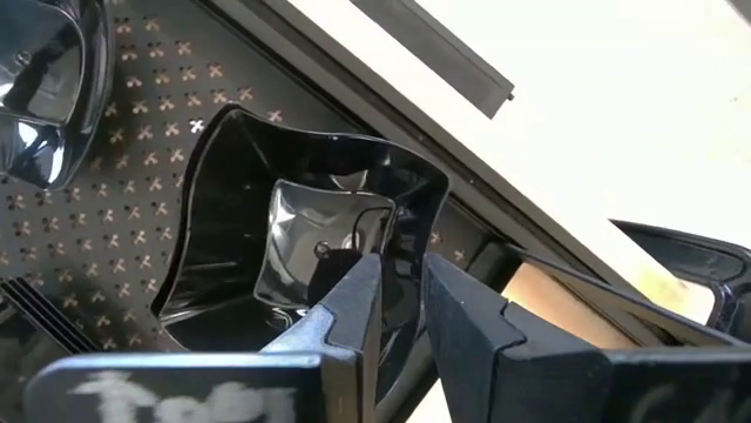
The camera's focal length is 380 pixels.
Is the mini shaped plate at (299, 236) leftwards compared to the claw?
yes
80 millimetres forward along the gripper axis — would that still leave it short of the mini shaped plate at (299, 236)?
no
